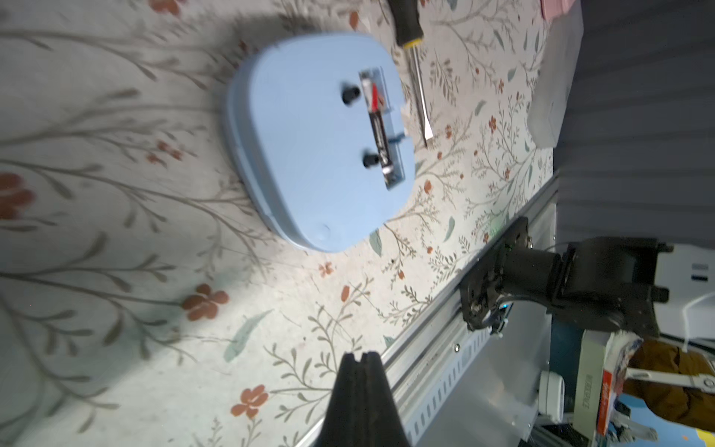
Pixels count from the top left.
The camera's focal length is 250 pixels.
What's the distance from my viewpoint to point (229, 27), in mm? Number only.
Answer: 113
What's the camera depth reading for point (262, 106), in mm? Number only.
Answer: 89
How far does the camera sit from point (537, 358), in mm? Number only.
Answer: 546
